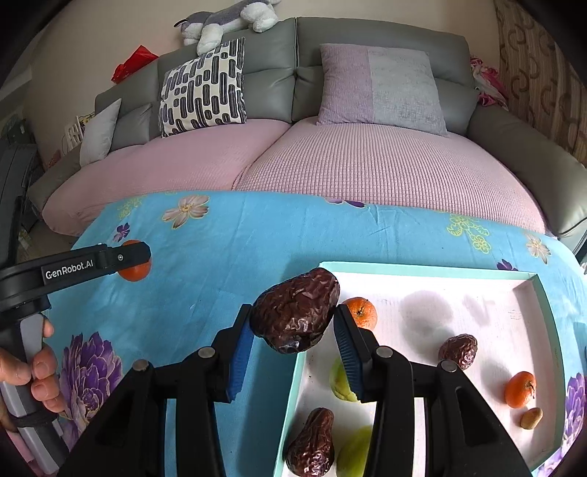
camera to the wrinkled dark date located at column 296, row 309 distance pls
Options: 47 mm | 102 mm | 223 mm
102 mm
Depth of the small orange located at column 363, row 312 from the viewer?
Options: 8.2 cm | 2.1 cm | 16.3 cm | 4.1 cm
16.3 cm
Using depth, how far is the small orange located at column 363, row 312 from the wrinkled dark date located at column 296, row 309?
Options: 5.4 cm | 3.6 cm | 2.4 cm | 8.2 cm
8.2 cm
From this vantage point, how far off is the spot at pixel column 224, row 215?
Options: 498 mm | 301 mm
301 mm
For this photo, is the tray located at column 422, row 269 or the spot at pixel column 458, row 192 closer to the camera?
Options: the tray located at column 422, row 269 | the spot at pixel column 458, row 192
the tray located at column 422, row 269
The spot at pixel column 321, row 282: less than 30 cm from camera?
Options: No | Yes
Yes
